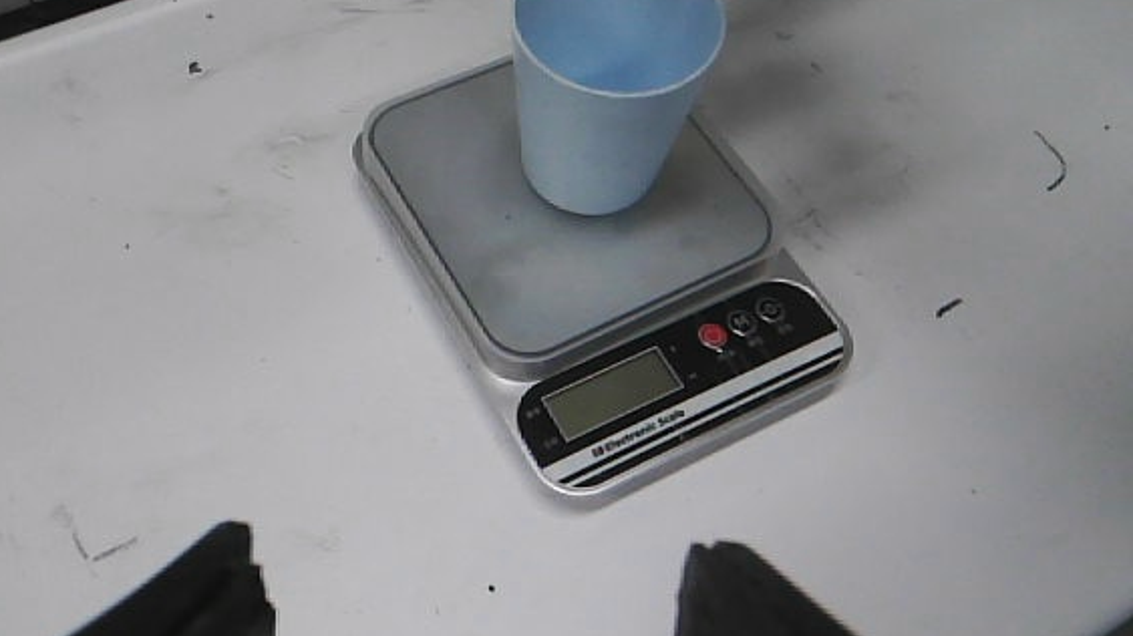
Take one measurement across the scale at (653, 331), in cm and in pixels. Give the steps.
Actual span ≈ 14.6 cm
Edges: (456, 331), (746, 169)
Apparent span = √((746 - 456)² + (331 - 169)²) = 332 px
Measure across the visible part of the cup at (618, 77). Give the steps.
Actual span ≈ 6.6 cm
Edges: (516, 77), (703, 77)
Apparent span = 703 - 516 = 187 px
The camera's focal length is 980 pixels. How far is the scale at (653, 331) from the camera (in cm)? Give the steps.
Distance from the camera = focal length × actual span / apparent span = 980 × 14.6 / 332 = 43.1 cm
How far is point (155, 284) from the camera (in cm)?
43.2
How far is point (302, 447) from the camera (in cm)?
39.8
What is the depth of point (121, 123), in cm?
47.4
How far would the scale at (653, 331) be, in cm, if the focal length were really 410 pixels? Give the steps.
Distance from the camera = focal length × actual span / apparent span = 410 × 14.6 / 332 = 18.0 cm
